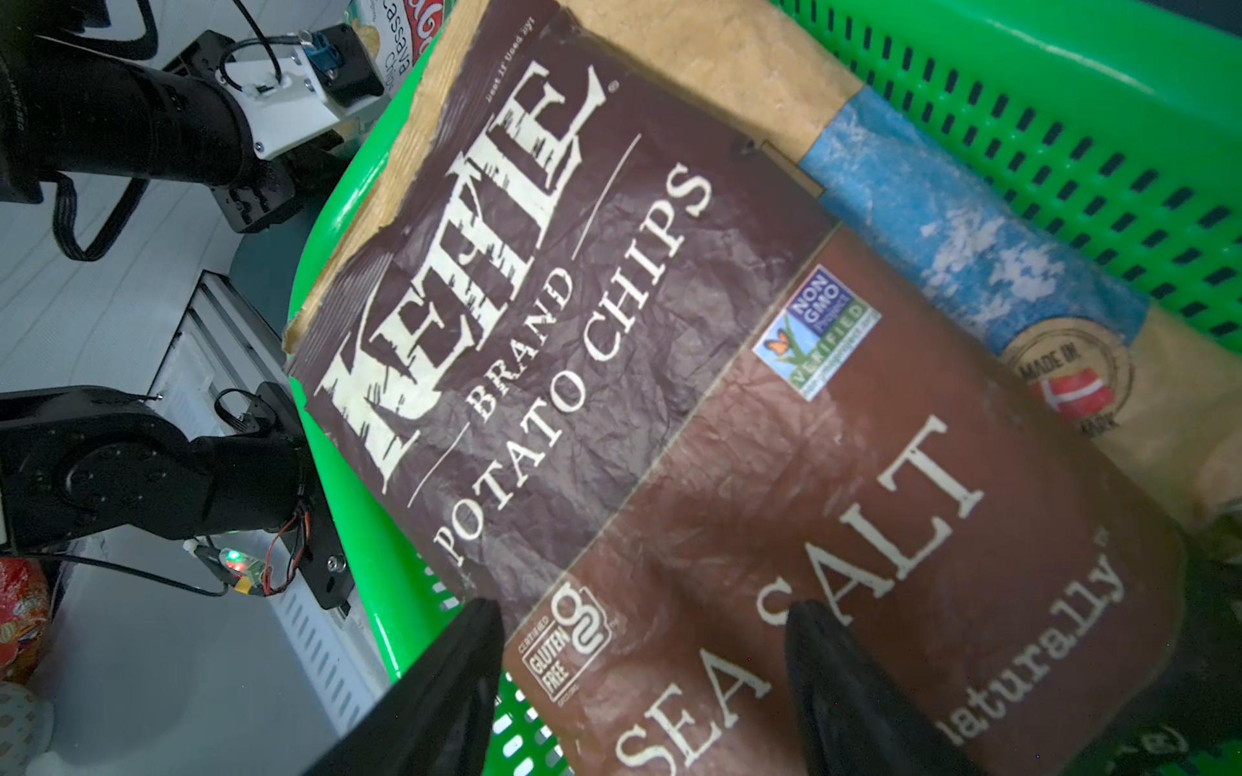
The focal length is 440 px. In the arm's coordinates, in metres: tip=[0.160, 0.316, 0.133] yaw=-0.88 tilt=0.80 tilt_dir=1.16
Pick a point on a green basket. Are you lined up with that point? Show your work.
Green basket: pixel (1084, 101)
Where the gripper would land if lowered vertically: (677, 600)
Gap right in the image ≈ 0.105 m
Gap up in the image ≈ 0.113 m
Image right, in the arm's axes = (cos(yaw), sin(yaw)) = (cos(-0.88), sin(-0.88)) = (0.637, -0.771)
Image up, in the arm's axes = (-sin(yaw), cos(yaw)) = (0.771, 0.637)
Move = gap right × image right + gap up × image up = 0.105 × (0.637, -0.771) + 0.113 × (0.771, 0.637) = (0.154, -0.009) m
Target = tip + move = (0.160, 0.316) + (0.154, -0.009) = (0.314, 0.307) m
Distance to move = √(0.154² + (-0.009)²) = 0.154 m
Lined up (within 0.02 m)? 0.154 ≥ 0.02, so no
